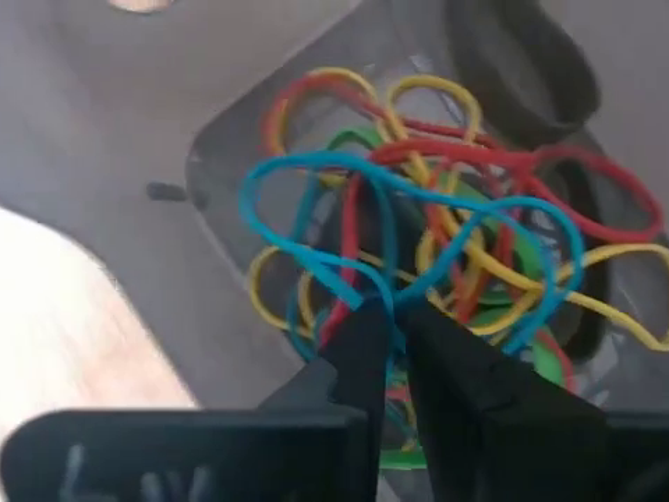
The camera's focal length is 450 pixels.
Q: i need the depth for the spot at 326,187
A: Around 14.8 centimetres
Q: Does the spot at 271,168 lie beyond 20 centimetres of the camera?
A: No
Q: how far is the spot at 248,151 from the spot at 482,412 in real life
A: Around 12.0 centimetres
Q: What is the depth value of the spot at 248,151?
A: Around 15.5 centimetres
